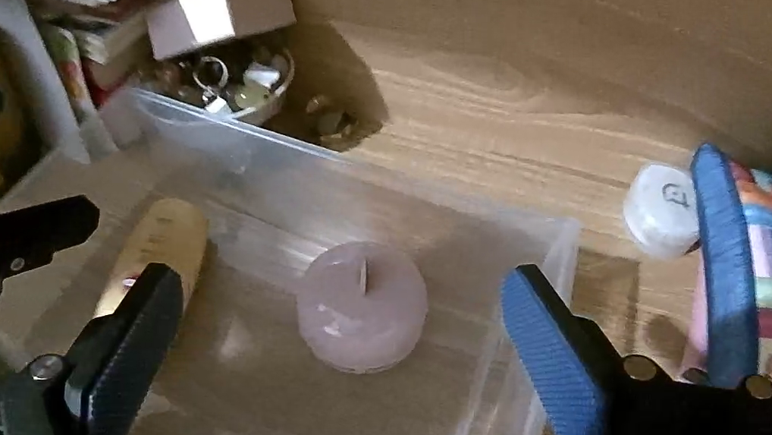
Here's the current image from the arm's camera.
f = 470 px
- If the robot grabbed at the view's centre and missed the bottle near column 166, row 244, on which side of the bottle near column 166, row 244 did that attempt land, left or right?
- right
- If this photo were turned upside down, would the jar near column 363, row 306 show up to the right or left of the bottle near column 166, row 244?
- left
